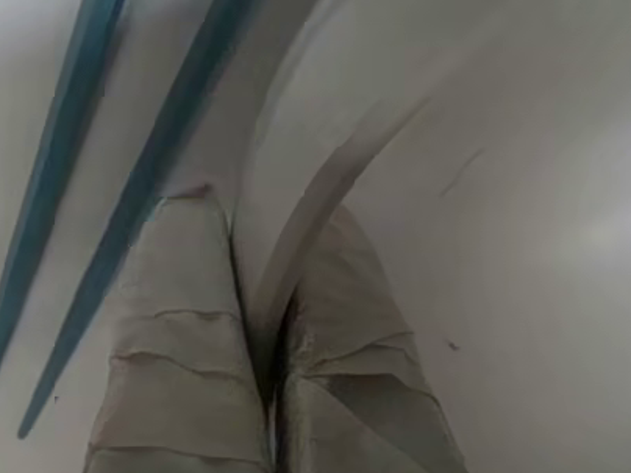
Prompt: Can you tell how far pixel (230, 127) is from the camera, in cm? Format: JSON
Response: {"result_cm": 19.6}

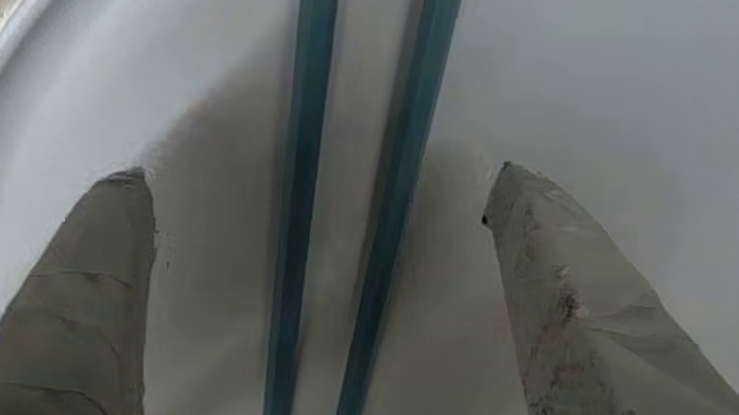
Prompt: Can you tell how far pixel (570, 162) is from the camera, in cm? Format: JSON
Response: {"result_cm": 19.5}

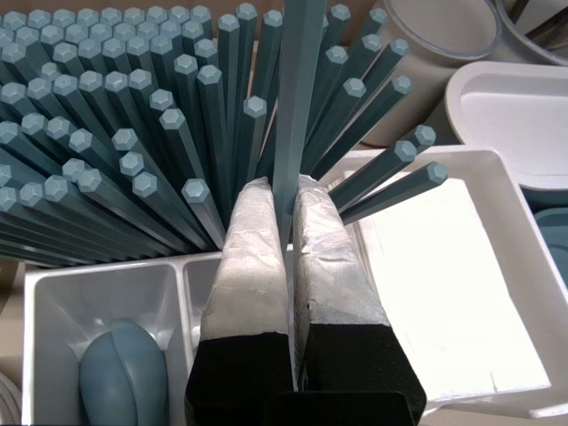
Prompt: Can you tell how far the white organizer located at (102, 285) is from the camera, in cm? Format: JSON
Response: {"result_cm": 20.5}

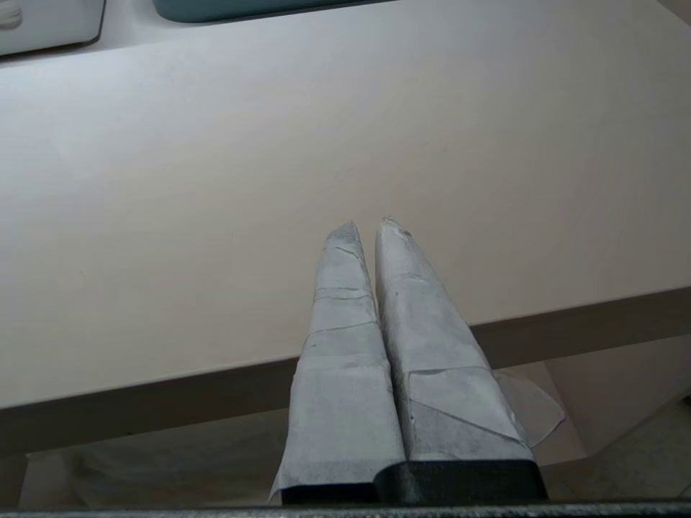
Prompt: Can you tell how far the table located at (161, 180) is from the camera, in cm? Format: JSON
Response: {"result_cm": 27.8}

